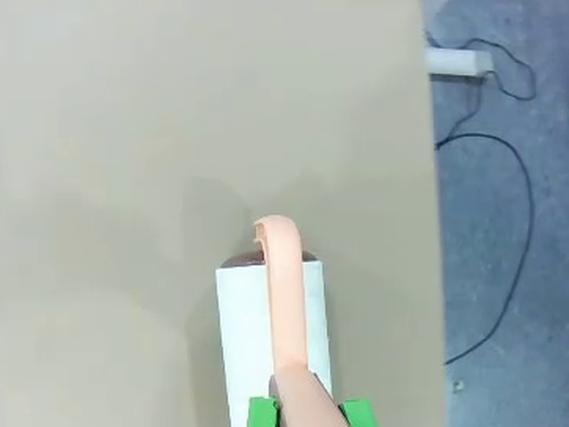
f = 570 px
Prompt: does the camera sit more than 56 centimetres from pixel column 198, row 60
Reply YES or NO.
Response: NO

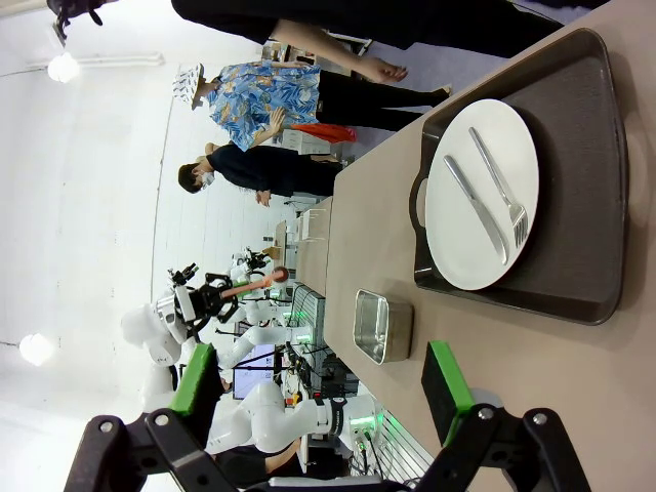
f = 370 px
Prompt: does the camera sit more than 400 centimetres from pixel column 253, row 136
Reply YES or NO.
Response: NO

